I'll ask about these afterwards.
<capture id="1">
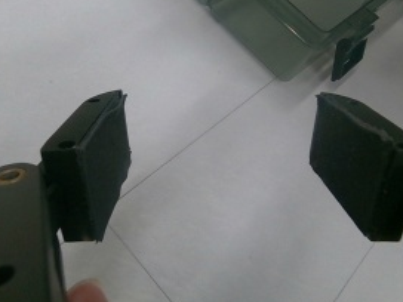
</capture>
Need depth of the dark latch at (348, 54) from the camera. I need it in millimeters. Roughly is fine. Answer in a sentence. It's about 168 mm away.
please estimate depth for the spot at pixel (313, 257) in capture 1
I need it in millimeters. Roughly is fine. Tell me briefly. 143 mm or so.
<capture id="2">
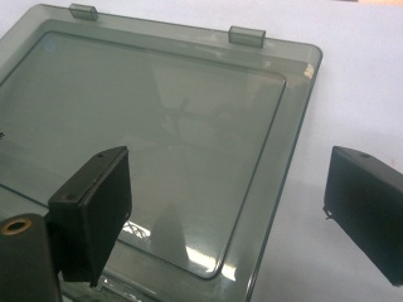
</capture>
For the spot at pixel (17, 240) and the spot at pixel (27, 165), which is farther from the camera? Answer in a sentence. The spot at pixel (27, 165) lies farther out.
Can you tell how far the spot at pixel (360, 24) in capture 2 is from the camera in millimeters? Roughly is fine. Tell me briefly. Approximately 147 mm.
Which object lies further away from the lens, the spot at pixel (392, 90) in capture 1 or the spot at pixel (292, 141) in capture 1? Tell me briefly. the spot at pixel (392, 90) in capture 1
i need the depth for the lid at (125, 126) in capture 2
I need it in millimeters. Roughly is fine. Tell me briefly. 159 mm, roughly.
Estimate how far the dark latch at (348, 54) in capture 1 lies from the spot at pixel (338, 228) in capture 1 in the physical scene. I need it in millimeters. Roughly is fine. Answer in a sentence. That's roughly 90 mm.
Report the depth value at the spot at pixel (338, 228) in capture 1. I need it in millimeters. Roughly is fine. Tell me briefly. 152 mm or so.
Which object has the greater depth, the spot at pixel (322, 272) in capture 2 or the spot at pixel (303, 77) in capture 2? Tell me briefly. The spot at pixel (303, 77) in capture 2, by depth.
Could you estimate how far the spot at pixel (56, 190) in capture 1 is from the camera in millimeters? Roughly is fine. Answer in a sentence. I'd estimate 77 mm.
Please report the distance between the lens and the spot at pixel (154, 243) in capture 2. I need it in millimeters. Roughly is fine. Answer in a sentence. The depth is 130 mm.
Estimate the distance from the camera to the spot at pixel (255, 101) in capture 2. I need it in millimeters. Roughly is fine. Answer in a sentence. I'd estimate 147 mm.
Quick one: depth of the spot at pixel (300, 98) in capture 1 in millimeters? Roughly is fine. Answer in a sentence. The depth is 177 mm.
